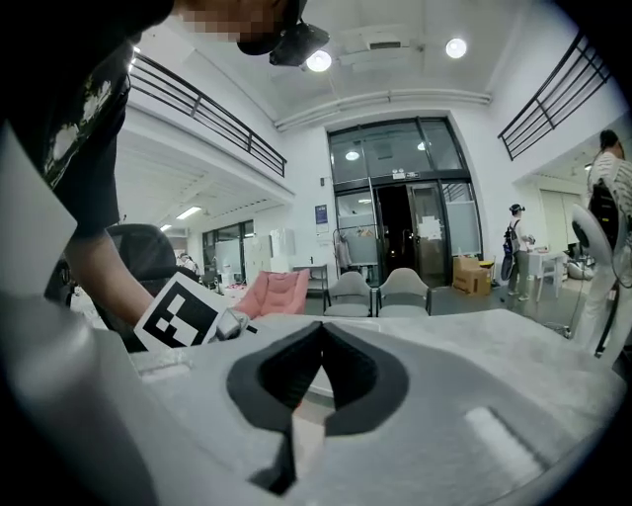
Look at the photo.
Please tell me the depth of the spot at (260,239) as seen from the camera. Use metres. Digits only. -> 3.94
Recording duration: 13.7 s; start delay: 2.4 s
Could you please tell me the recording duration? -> 13.7 s
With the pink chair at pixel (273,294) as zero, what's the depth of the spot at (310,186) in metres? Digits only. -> 2.24
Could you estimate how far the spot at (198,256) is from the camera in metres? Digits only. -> 5.81
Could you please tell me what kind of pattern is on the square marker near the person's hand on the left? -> A black-and-white blocky marker pattern.
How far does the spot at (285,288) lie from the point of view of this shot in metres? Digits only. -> 1.62
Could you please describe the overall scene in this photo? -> This is a wide, fisheye view of a bright, high-ceilinged indoor space with white walls, upper-level railings and a tall glass entrance. Dark gripper jaws are in the foreground over a pale surface, with a person in dark clothing leaning in on the left. Chairs, cardboard boxes and other people can be seen further back.
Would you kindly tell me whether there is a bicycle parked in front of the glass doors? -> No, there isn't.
